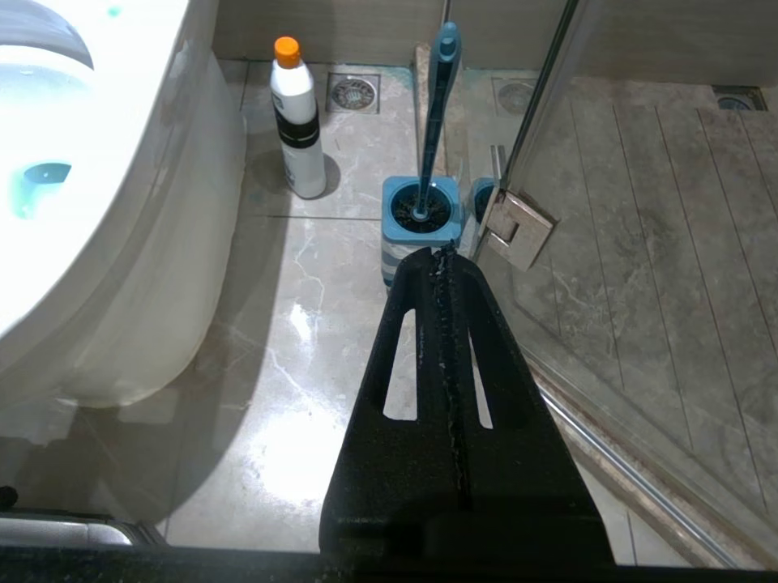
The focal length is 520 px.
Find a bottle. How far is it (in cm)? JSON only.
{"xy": [291, 75], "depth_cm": 65.3}
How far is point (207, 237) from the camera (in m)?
0.699
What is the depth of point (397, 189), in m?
0.663
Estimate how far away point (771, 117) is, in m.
0.289
